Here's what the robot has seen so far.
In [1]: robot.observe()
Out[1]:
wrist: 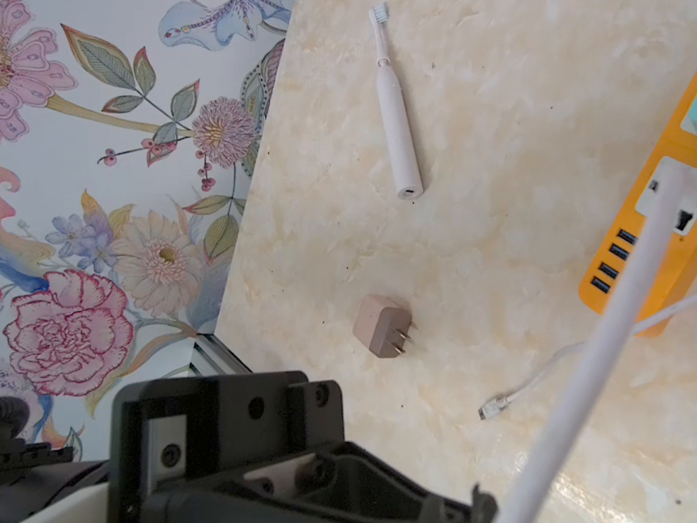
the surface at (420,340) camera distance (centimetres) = 42.0
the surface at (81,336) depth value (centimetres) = 70.8
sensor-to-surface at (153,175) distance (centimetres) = 70.5
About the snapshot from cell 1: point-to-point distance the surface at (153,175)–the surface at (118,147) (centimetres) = 4.8
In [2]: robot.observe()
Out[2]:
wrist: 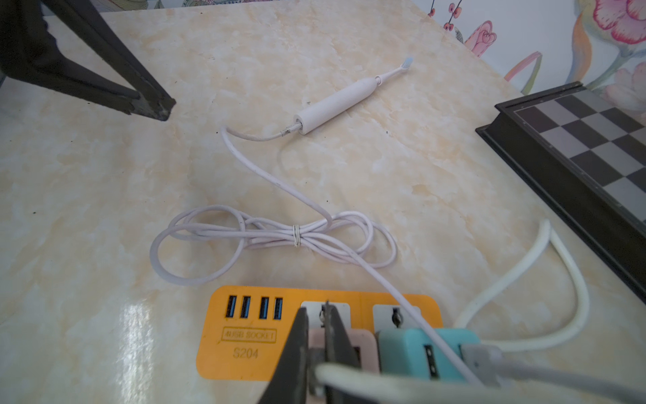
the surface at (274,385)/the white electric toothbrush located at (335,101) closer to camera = surface at (274,385)
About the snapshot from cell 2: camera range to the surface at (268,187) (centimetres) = 23.2
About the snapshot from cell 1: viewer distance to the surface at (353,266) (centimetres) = 50.9
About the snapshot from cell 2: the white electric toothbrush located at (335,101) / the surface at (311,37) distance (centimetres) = 18.7
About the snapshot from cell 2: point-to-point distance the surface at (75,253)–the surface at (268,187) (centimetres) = 16.7
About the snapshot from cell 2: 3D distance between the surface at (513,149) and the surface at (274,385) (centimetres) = 33.6
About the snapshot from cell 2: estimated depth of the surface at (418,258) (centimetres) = 20.5
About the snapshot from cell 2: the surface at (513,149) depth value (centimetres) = 26.7
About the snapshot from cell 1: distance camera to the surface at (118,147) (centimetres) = 67.8
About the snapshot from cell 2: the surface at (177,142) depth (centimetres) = 25.5
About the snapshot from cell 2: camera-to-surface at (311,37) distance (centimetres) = 39.5
